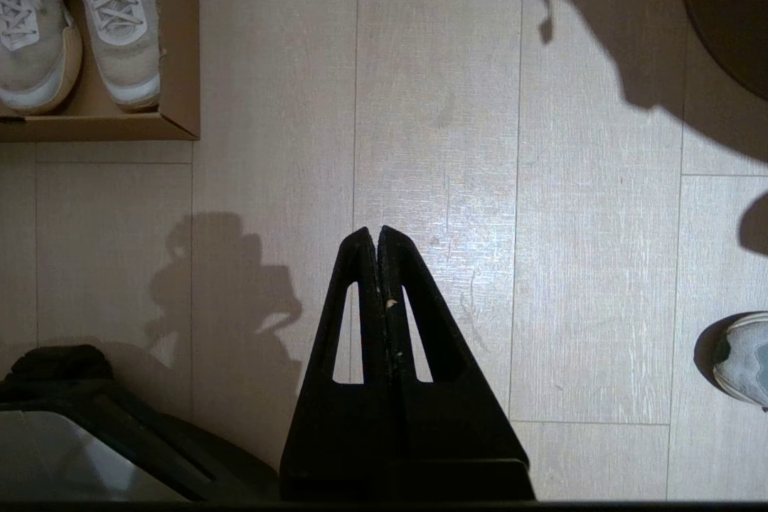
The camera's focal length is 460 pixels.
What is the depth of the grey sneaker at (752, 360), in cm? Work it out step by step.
Physical size ~ 10.4 cm
Endpoints: (752, 313), (752, 402)
Size in the image = 402 - 313 = 89 px
Distance = focal length * physical size / size in the image = 460 * 10.4 / 89 = 53.8 cm
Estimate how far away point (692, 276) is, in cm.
56.6
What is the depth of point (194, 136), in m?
0.56
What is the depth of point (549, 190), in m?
0.57
